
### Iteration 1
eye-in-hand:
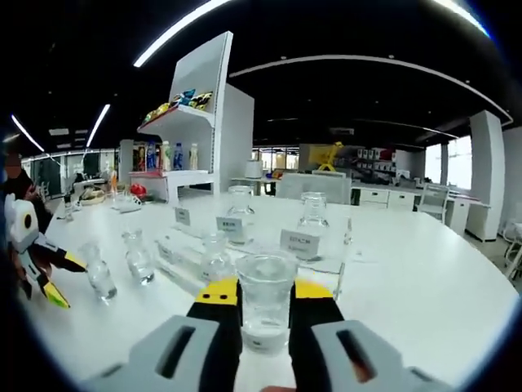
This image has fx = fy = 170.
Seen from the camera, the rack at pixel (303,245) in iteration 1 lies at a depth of 20.5 cm.

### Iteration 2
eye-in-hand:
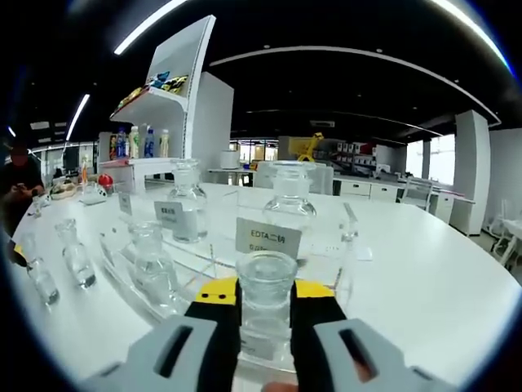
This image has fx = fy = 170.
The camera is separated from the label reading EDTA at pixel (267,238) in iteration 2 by 12.4 cm.
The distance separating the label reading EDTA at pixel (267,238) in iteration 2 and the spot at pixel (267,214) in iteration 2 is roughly 1.8 cm.
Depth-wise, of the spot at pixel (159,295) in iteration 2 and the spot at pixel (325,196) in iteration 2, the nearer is the spot at pixel (159,295) in iteration 2.
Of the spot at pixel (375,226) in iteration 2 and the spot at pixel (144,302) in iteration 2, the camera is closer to the spot at pixel (144,302) in iteration 2.
